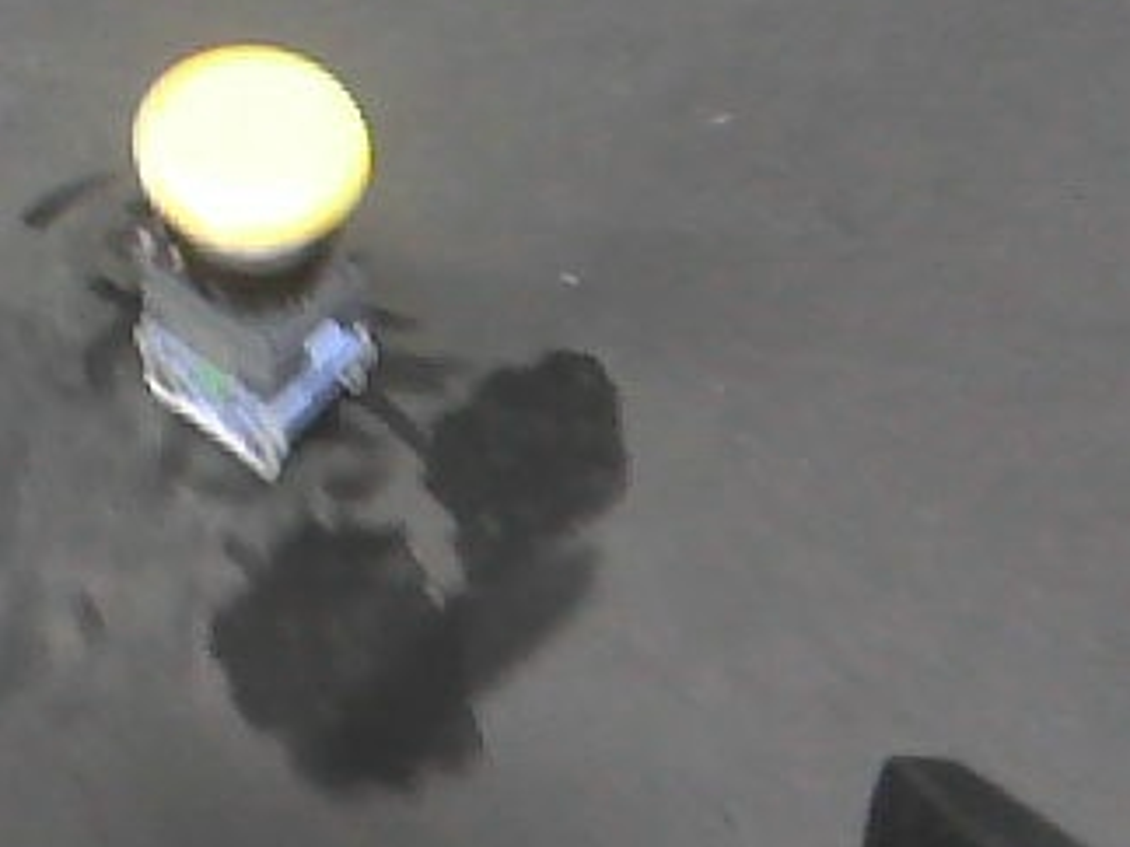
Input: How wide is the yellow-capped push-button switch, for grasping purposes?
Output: 4.0 centimetres
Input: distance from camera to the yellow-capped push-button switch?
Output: 28.7 centimetres
